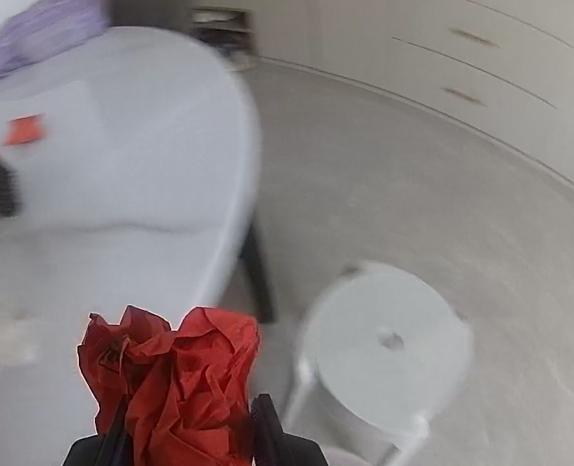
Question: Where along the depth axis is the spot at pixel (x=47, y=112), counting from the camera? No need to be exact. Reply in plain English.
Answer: Depth: 0.53m.

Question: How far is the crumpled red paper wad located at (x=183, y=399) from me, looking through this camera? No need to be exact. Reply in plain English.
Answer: 0.08m, roughly.

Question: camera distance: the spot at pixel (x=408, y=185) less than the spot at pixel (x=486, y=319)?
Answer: no

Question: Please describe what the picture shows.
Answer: A dark gripper at the bottom of the picture holds a crumpled red object beside a rounded white table, with a white stool on a grey floor and pale drawers in the background.

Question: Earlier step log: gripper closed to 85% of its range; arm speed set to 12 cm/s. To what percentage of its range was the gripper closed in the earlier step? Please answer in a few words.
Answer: 85% of its range

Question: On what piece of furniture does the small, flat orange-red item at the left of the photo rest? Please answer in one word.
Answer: Table

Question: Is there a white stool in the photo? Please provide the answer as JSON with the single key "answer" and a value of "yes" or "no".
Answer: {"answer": "yes"}

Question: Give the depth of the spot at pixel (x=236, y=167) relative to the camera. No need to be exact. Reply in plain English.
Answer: 0.40m or so.

